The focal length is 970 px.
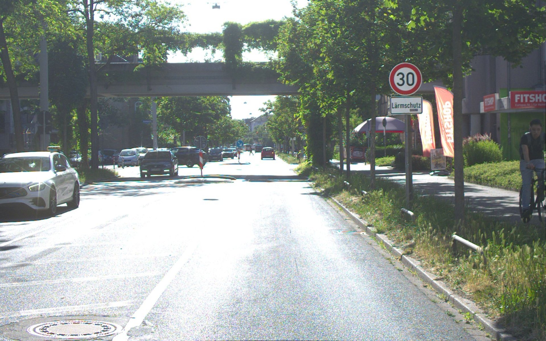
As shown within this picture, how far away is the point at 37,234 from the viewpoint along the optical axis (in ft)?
57.2

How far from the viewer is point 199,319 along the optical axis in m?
8.75

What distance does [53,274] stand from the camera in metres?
11.9

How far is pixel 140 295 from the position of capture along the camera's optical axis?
10169 millimetres

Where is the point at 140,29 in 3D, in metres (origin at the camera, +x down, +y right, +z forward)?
(-6.67, -6.39, 47.69)

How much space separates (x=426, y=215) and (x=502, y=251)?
19.7ft

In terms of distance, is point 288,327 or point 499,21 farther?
point 499,21

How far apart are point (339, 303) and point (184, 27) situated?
132 ft

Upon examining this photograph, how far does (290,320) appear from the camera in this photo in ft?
28.9

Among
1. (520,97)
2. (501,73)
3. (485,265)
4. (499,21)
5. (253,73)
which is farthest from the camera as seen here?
(253,73)

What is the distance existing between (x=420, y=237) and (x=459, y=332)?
700 cm

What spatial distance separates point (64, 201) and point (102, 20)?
98.9ft

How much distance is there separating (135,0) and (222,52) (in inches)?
400

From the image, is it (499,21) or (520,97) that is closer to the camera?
(499,21)

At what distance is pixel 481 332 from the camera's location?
8.59 m

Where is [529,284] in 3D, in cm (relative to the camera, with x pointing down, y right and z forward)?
(113, 249, 942)

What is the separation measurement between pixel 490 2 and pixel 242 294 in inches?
203

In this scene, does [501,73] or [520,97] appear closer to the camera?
[520,97]

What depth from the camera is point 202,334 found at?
26.7ft

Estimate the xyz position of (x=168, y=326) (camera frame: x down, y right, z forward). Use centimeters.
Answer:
(139, -90, 854)

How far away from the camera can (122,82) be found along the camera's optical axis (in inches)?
2182

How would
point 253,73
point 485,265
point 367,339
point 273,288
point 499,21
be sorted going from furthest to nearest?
1. point 253,73
2. point 499,21
3. point 273,288
4. point 485,265
5. point 367,339

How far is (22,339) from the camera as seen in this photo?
784cm
